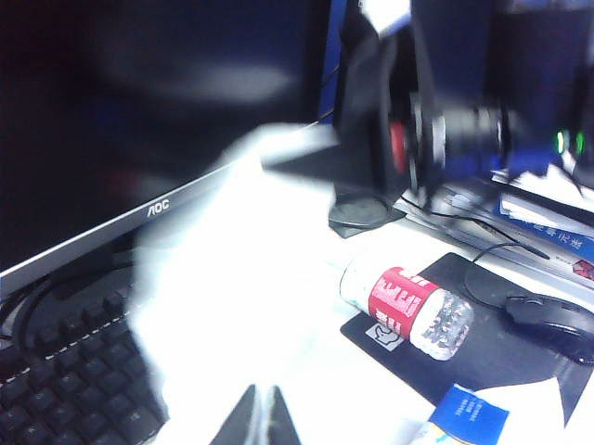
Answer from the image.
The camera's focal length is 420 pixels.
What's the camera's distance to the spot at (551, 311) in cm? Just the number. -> 45.5
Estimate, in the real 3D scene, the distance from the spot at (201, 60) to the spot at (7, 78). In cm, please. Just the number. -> 15.8
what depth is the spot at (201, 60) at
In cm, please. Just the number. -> 35.4
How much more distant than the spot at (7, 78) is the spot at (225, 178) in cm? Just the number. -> 20.2
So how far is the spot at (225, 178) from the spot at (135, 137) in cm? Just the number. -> 12.3
